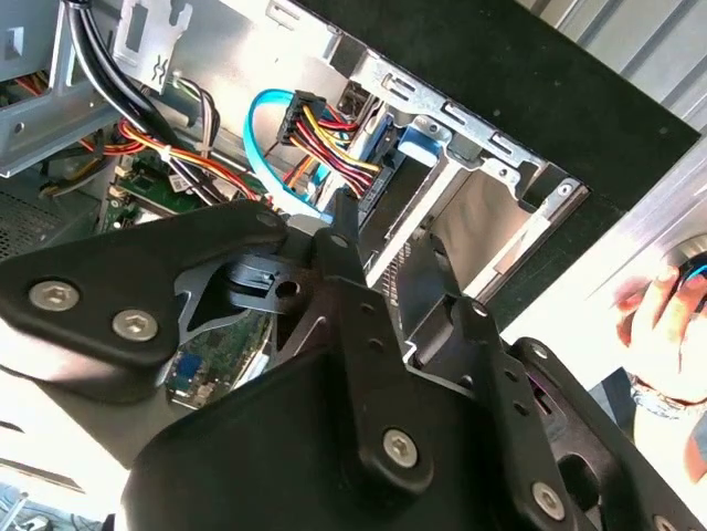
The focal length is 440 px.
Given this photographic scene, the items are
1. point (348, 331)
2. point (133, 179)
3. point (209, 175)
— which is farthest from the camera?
point (133, 179)

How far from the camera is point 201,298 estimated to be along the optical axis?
106 millimetres

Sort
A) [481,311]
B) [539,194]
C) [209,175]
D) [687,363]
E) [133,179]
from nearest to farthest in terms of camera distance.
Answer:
[481,311]
[539,194]
[209,175]
[133,179]
[687,363]

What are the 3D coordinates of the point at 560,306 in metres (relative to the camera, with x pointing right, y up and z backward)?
(0.200, -0.042, -0.417)

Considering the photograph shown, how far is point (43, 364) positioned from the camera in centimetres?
6.4

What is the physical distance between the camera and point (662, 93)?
1.008 feet

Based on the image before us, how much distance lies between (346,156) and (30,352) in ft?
0.472

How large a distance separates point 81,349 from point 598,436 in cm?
10.5

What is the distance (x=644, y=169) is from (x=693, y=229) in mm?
267

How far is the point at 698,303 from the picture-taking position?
0.342 meters

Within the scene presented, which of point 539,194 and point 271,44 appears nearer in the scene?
point 539,194

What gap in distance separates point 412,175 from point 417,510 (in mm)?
150

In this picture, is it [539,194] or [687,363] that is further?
[687,363]

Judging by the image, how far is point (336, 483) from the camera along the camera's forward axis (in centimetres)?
6.3

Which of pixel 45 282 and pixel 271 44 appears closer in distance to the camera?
pixel 45 282

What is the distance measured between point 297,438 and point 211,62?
1.048 feet

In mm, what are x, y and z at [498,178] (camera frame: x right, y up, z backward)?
(62, 36, -186)

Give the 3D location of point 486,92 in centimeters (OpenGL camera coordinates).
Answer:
(4.7, 6.0, -15.2)

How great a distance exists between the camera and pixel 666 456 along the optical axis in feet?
1.748

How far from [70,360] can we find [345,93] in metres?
0.284

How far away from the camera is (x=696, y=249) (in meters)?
0.360

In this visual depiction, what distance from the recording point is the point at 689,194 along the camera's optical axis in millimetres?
346

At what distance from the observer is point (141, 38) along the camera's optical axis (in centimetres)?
25.6
